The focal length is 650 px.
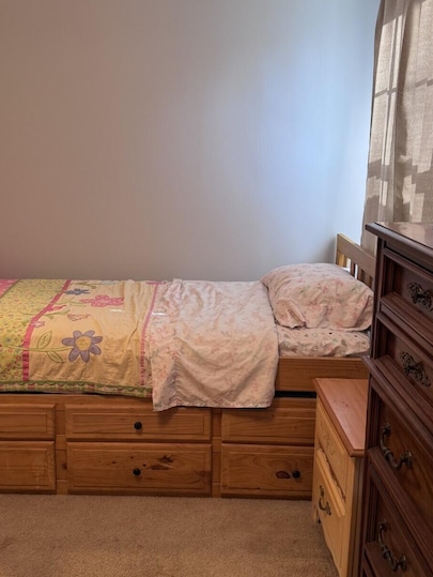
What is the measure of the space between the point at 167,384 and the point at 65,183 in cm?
152

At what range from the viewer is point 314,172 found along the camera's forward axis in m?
3.54

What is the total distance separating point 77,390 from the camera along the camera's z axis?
2549 millimetres

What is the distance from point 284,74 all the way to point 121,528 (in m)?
2.38

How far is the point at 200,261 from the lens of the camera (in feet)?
11.9

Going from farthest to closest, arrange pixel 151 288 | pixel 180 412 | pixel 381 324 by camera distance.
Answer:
1. pixel 151 288
2. pixel 180 412
3. pixel 381 324

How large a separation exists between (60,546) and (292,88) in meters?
2.49

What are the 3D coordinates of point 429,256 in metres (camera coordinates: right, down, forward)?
(0.40, -0.06, 1.24)

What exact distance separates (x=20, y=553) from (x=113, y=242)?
181 cm

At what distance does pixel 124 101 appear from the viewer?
3.45 metres

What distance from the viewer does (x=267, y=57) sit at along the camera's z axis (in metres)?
3.42

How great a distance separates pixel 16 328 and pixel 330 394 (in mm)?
1261

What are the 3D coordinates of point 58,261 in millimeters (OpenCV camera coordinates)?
(-892, -151, 3605)

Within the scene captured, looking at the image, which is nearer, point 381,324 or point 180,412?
point 381,324

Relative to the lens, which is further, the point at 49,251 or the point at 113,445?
the point at 49,251

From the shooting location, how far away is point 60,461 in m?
2.60

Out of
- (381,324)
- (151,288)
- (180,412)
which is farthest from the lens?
(151,288)

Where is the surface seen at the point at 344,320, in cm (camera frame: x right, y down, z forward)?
(53, 13, 271)

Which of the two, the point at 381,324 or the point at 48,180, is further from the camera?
the point at 48,180

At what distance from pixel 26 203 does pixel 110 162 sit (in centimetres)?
52

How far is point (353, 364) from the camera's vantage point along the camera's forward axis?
258cm

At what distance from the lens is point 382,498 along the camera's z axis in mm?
1581

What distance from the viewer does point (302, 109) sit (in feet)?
11.4
